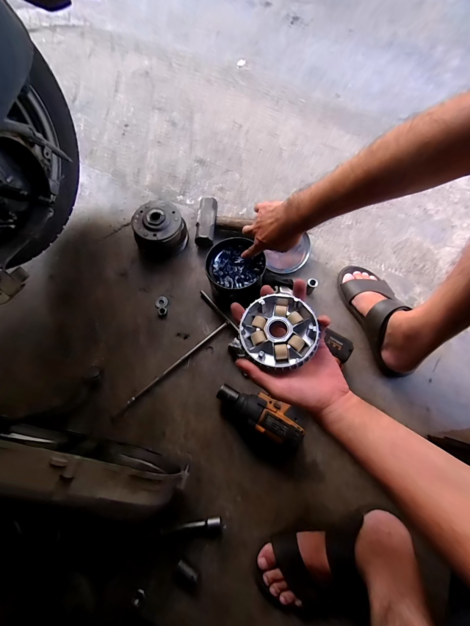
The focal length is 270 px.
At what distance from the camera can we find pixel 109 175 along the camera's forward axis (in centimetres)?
77.1

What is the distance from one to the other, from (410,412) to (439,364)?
145mm

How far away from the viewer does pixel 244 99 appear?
3.602 feet

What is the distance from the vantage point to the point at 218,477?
498mm

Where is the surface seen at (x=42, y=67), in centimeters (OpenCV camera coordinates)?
(-35.3, -45.0, 49.9)

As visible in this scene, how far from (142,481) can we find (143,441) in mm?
148

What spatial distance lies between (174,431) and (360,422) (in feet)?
1.164

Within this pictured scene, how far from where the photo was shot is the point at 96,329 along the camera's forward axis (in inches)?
23.09

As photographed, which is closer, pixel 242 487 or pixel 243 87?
pixel 242 487

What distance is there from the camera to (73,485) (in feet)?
1.071

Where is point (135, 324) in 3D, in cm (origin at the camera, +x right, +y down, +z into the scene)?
(-21.7, 2.6, 59.6)

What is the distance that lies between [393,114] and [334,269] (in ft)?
3.830

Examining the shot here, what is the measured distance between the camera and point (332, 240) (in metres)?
0.740

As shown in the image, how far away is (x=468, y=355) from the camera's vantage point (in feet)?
2.008

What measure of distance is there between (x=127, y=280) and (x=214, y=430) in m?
0.389

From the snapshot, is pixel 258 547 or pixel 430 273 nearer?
pixel 258 547

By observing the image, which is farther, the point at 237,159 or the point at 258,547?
the point at 237,159

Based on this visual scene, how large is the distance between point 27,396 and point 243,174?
78.3cm

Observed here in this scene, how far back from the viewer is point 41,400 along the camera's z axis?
1.726ft

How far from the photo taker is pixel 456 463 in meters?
0.271

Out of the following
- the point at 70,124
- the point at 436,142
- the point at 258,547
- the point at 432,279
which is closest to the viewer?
the point at 436,142

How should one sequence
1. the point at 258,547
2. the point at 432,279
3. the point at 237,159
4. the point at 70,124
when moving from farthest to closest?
the point at 237,159, the point at 432,279, the point at 70,124, the point at 258,547

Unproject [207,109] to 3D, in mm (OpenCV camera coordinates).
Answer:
(-101, -746, 995)
